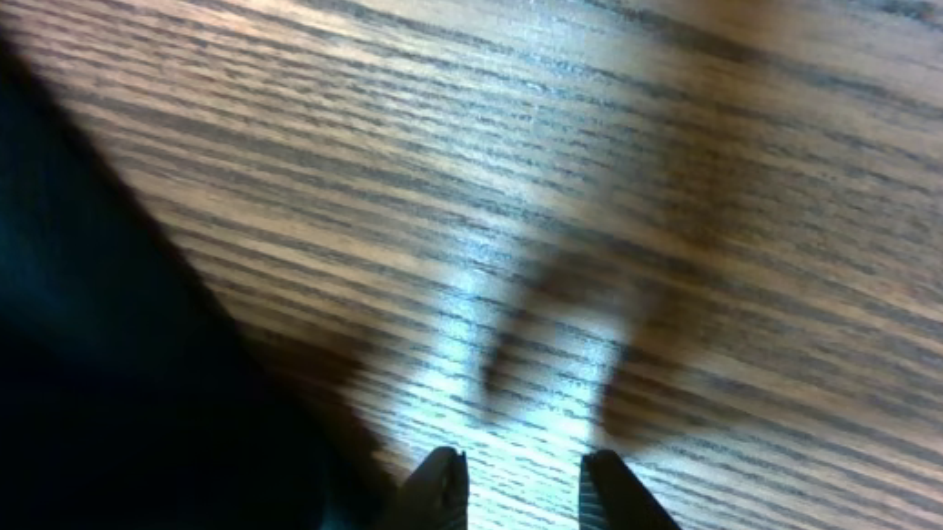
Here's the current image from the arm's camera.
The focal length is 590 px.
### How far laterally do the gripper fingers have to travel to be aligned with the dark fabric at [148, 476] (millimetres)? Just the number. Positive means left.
70

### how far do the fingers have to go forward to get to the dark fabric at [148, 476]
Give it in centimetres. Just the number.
1.1

